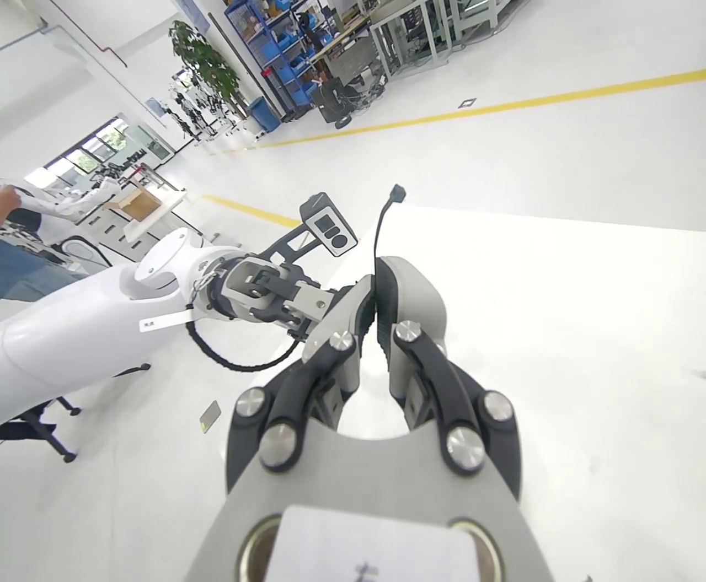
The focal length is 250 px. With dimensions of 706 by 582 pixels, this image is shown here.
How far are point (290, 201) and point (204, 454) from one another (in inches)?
85.27

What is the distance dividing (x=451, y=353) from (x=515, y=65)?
2.887 meters

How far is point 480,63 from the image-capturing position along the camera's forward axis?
8.243ft

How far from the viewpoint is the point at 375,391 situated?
14.15 inches

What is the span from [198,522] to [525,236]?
5.642 ft

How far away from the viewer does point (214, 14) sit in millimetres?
3710

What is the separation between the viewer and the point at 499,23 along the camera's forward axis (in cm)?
275.9

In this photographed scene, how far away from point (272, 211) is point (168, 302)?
272.7cm

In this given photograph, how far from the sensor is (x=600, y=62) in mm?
1664

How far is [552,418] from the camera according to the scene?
26.0 cm

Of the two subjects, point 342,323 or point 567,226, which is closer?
point 342,323

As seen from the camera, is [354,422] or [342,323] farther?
[354,422]

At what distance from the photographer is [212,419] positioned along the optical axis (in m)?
1.404

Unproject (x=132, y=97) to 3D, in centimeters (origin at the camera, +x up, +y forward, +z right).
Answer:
(336.0, 471.2, -464.4)

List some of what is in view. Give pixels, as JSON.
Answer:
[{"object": "thin black zip tie", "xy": [377, 233]}]

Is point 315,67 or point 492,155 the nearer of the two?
point 492,155

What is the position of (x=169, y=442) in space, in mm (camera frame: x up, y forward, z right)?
(-998, 1435, -1198)

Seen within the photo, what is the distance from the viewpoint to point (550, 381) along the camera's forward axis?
0.917 feet
